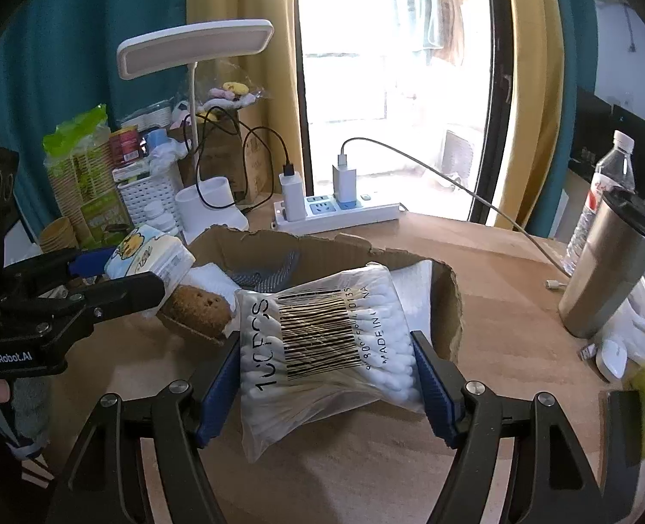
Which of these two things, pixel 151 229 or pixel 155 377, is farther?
pixel 155 377

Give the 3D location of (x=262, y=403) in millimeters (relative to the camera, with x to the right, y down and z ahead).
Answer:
(-21, 49, 81)

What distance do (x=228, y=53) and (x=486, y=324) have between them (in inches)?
15.28

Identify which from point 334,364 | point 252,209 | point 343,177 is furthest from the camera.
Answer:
point 252,209

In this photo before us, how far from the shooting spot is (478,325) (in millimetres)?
237

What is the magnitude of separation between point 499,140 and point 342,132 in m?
1.261

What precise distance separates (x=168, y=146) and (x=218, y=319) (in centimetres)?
30.7

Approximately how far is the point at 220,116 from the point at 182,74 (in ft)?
0.722

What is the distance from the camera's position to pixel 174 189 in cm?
38.1

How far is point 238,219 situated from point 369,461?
37.3cm

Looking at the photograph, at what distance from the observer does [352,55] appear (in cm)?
139.5

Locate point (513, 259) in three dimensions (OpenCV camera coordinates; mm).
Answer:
(271, -4, 306)

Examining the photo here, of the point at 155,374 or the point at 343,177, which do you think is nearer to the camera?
the point at 155,374

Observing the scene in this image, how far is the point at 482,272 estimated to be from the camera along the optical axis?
29.5 cm

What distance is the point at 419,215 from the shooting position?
40.7 centimetres

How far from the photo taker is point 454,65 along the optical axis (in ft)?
3.330

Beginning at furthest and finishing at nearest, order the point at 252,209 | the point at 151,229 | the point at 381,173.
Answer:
the point at 381,173, the point at 252,209, the point at 151,229

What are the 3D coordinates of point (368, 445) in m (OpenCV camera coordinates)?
(0.034, 0.140, 0.166)

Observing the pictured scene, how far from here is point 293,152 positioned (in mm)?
521

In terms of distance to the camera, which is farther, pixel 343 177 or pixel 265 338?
pixel 343 177

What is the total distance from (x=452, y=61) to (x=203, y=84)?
4.399 feet

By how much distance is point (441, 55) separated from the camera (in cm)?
101.3

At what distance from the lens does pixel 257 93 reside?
16.21 inches
